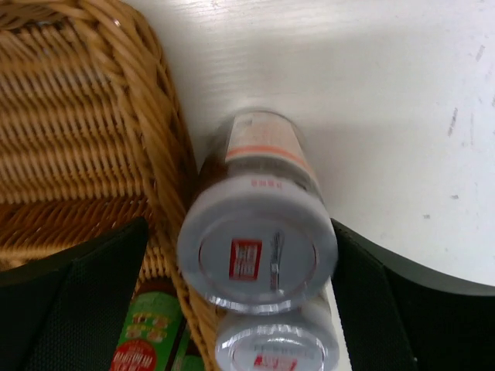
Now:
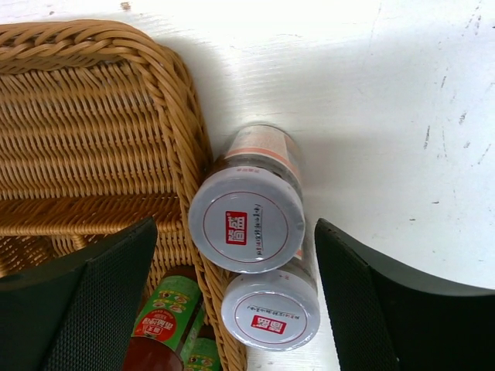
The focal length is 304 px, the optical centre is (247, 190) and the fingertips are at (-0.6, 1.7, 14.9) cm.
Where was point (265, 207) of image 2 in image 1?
[288, 233]
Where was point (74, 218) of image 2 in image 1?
[13, 235]
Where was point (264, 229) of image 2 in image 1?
[283, 261]
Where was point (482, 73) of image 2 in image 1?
out of view
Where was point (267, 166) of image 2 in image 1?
[286, 175]
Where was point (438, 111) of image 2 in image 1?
[469, 90]
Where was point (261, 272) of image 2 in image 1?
[271, 309]
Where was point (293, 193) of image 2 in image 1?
[326, 214]
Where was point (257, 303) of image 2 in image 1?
[262, 341]
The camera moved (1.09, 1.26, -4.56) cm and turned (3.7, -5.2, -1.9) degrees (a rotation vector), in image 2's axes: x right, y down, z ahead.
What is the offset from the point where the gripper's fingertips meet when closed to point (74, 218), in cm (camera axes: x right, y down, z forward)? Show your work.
Same point in image 1: (13, 235)
Lens distortion: small
Without the rotation = (13, 235) rotated by (-3.7, 5.2, 1.9) degrees = (50, 245)
Parallax in y = 245 - 218 = 27 px
Pixels from centre = 245 - 190 = 55 px
Depth = (focal length × move down - pixels from centre × move ahead) / parallax = (304 × 1.26 - 55 × (-4.56)) / 27 = (383.04 - (-250.8)) / 27 = 633.84 / 27 = 23.5 cm
Right of the camera = (x - centre x) × depth / focal length = (74 - 247) × 23.5 / 304 = -13.4 cm
Down from the camera = (y - centre y) × depth / focal length = (218 - 190) × 23.5 / 304 = 2.2 cm
From the fingertips = (right, down, depth) - fingertips = (-13.4, 2.2, 23.5) - (-0.6, 1.7, 14.9) = (-12.8, 0.5, 8.6) cm
Between the fingers? no
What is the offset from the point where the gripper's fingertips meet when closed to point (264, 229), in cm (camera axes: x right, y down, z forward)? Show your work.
Same point in image 1: (283, 261)
Lens distortion: small
Without the rotation = (283, 261) rotated by (-3.7, 5.2, 1.9) degrees = (309, 285)
Parallax in y = 285 - 229 = 56 px
Pixels from centre = 285 - 190 = 95 px
Depth = (focal length × move down - pixels from centre × move ahead) / parallax = (304 × 1.26 - 95 × (-4.56)) / 56 = (383.04 - (-433.2)) / 56 = 816.24 / 56 = 14.6 cm
Right of the camera = (x - centre x) × depth / focal length = (264 - 247) × 14.6 / 304 = 0.8 cm
Down from the camera = (y - centre y) × depth / focal length = (229 - 190) × 14.6 / 304 = 1.9 cm
From the fingertips = (right, down, depth) - fingertips = (0.8, 1.9, 14.6) - (-0.6, 1.7, 14.9) = (1.4, 0.2, -0.3) cm
Between the fingers? yes
